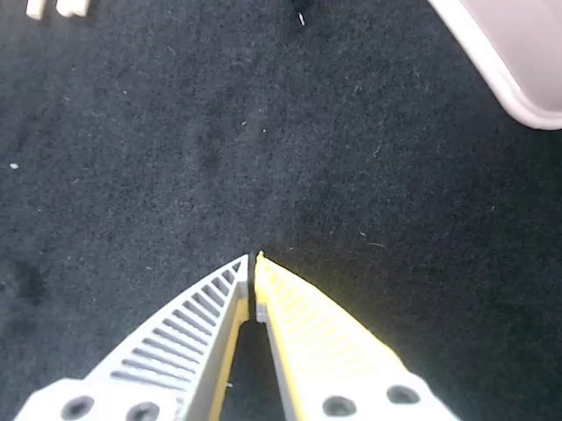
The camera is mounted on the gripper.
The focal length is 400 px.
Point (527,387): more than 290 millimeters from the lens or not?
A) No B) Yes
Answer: A
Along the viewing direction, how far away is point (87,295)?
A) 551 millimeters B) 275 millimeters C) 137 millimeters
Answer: C
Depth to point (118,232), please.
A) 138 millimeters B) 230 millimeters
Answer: A
